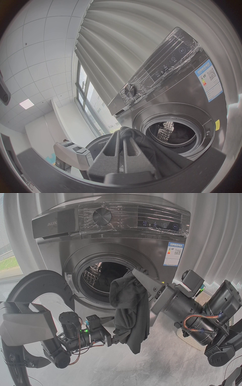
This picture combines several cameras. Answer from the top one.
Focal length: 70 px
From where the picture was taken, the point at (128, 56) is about 2 ft away.
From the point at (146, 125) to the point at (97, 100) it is 7 ft.
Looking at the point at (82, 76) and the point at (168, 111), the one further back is the point at (82, 76).
